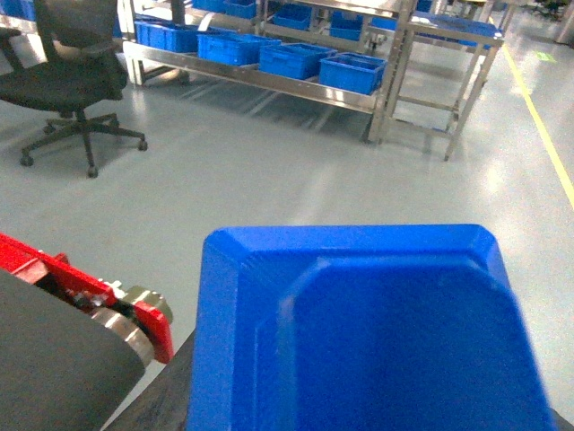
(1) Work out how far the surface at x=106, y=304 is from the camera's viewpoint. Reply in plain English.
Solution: Around 39.6 cm.
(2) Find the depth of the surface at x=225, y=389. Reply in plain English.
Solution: It's 6.5 cm away.
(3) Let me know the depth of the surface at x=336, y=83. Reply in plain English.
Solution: The surface at x=336, y=83 sits about 233.1 cm away.
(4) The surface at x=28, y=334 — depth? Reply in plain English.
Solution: The surface at x=28, y=334 sits about 33.8 cm away.
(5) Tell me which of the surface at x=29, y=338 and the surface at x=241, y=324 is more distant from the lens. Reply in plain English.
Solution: The surface at x=29, y=338, it's more distant.
